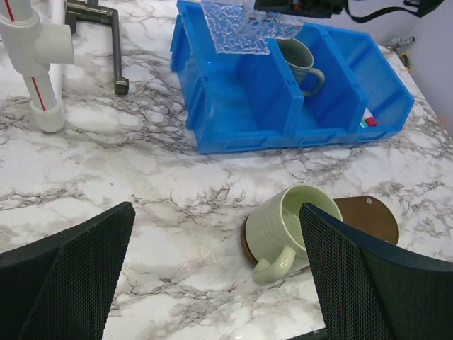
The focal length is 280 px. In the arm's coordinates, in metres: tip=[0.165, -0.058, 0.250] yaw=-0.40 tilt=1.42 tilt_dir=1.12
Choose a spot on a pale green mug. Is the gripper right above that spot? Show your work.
Pale green mug: pixel (274, 239)
Where the gripper would land: (159, 283)
Gap right in the picture ~ 0.117 m
Gap up in the picture ~ 0.041 m
Picture right, in the arm's axes = (cos(yaw), sin(yaw)) = (cos(-0.40), sin(-0.40)) = (0.921, -0.389)
Picture up, in the arm's axes = (-sin(yaw), cos(yaw)) = (0.389, 0.921)
Move = gap right * picture right + gap up * picture up = 0.117 * (0.921, -0.389) + 0.041 * (0.389, 0.921) = (0.124, -0.008) m
Goal = tip + move = (0.165, -0.058) + (0.124, -0.008) = (0.289, -0.066) m
Distance to move = sqrt(0.124**2 + (-0.008)**2) = 0.124 m
Lined up (within 0.02 m)? 0.124 >= 0.02, so no
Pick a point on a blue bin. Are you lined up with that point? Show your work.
Blue bin: pixel (245, 102)
Where the gripper would land: (159, 283)
Gap right in the picture ~ 0.123 m
Gap up in the picture ~ 0.340 m
Picture right, in the arm's axes = (cos(yaw), sin(yaw)) = (cos(-0.40), sin(-0.40)) = (0.921, -0.389)
Picture up, in the arm's axes = (-sin(yaw), cos(yaw)) = (0.389, 0.921)
Move = gap right * picture right + gap up * picture up = 0.123 * (0.921, -0.389) + 0.340 * (0.389, 0.921) = (0.246, 0.265) m
Goal = tip + move = (0.165, -0.058) + (0.246, 0.265) = (0.411, 0.207) m
Distance to move = sqrt(0.246**2 + 0.265**2) = 0.362 m
Lined up (within 0.02 m)? 0.362 >= 0.02, so no
